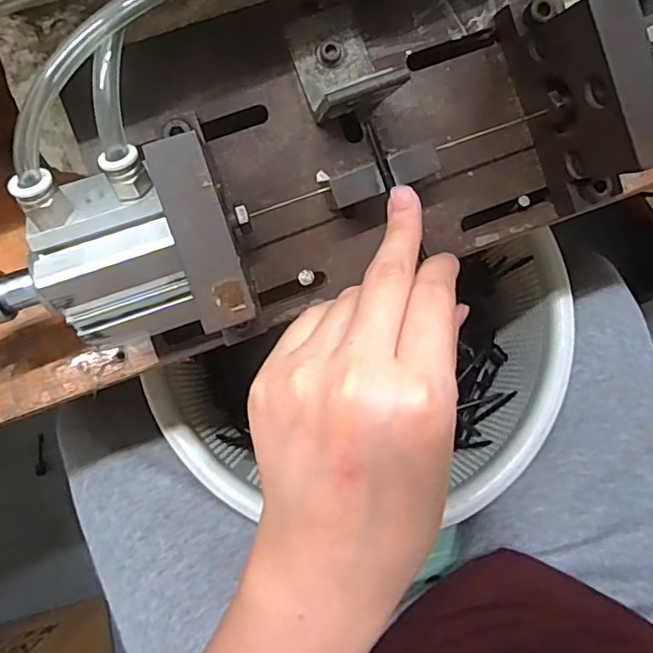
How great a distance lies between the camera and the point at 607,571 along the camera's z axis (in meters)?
0.402

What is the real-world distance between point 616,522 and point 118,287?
1.200 ft

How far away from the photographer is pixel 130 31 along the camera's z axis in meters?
0.252

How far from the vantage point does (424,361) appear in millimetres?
180

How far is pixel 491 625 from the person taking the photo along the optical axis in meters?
0.372

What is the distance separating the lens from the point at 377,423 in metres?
0.174

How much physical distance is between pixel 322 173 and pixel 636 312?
39.3 cm

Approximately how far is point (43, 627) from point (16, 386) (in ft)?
2.380

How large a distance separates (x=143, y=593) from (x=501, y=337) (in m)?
0.365

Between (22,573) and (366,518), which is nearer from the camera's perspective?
(366,518)

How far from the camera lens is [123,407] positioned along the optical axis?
461 mm

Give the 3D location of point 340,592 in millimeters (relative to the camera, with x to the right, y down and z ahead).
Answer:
(4, 81, 197)

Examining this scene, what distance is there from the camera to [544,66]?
237 mm

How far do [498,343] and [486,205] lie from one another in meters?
0.298

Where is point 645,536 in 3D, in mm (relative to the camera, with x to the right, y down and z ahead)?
(205, 130, 398)

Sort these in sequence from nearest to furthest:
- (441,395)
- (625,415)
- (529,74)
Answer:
(441,395) → (529,74) → (625,415)

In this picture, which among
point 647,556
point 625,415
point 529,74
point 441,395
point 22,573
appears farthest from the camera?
point 22,573

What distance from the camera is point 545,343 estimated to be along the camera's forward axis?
0.488 m

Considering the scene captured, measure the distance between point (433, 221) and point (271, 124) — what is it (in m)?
0.092

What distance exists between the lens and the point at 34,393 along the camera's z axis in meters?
0.288

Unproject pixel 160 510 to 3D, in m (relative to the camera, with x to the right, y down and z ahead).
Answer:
(-0.125, 0.132, 0.450)

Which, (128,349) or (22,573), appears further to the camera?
(22,573)

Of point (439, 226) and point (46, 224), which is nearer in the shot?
point (46, 224)
